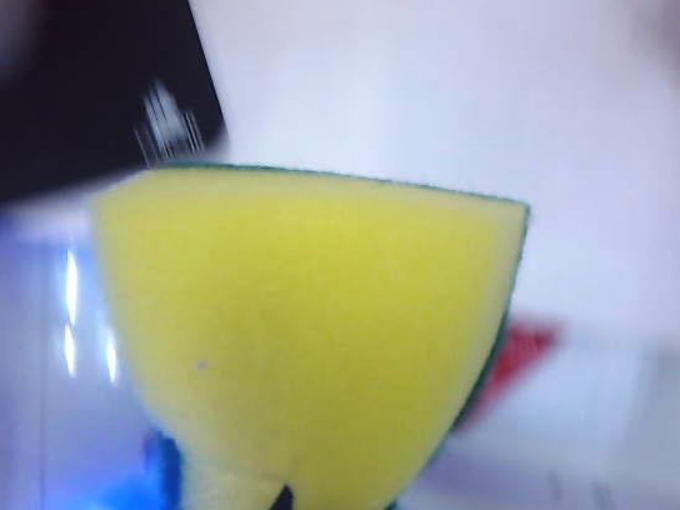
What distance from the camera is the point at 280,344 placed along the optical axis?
90 millimetres

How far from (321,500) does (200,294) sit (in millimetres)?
38

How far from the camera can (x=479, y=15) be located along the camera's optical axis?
8.50 inches

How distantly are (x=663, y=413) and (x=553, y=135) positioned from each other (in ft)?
0.780

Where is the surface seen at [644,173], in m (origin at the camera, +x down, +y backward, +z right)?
(-0.031, -0.209, 0.113)

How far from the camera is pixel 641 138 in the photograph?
0.681ft

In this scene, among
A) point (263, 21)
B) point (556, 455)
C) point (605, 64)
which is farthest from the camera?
point (556, 455)

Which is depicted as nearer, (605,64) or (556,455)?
(605,64)

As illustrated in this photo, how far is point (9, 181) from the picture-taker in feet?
0.895

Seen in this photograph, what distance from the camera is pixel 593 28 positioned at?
0.207m

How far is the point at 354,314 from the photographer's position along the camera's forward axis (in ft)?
0.289

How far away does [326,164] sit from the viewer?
239mm

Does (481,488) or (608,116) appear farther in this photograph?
(481,488)

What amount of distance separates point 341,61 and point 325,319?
0.549 ft

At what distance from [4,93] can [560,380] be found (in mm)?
349

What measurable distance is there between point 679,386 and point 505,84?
24.9 centimetres

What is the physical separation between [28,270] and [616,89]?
0.896ft

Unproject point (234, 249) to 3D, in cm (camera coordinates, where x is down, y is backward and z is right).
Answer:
(-0.1, -9.4, -1.7)

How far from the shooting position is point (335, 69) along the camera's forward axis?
232 millimetres

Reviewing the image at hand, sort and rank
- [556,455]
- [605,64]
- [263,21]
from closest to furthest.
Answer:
[605,64], [263,21], [556,455]

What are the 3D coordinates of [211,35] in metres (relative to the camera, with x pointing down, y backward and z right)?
(-0.091, -0.243, -0.053)

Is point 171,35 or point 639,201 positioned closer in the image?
point 639,201

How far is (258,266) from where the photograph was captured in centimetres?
9.2
